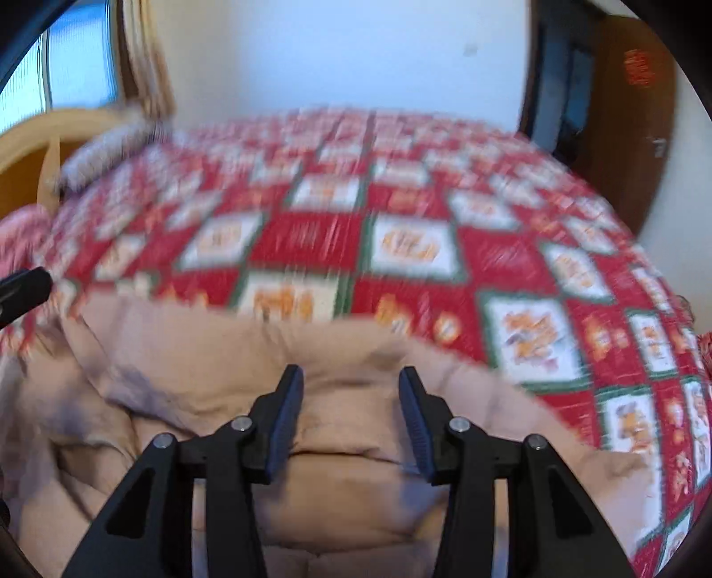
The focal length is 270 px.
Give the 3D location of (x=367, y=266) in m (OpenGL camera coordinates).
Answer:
(0.016, 0.031, -0.226)

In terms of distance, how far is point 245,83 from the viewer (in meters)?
1.307

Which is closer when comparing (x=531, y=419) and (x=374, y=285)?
(x=531, y=419)

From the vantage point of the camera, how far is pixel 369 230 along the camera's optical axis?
26.0 centimetres

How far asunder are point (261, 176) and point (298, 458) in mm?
405

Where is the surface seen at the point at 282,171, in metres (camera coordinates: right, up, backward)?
(-0.104, 0.212, -0.393)

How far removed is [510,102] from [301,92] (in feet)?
4.792

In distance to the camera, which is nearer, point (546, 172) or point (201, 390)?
point (201, 390)

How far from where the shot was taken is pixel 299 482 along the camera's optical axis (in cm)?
9.3

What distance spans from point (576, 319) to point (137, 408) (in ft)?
1.118

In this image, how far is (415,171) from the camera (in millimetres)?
382

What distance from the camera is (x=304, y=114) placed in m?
0.843

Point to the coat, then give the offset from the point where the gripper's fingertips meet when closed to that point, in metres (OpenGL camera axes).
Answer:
(222, 355), offset (-0.066, 0.009, -0.001)

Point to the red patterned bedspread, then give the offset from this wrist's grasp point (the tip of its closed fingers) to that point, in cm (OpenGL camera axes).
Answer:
(311, 240), offset (-3.5, 9.6, -12.2)

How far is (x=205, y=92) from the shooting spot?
1298 mm

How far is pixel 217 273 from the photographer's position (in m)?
0.227

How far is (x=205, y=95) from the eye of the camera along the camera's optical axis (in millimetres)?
1315

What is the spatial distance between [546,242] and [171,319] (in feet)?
1.220

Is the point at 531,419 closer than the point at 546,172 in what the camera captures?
Yes
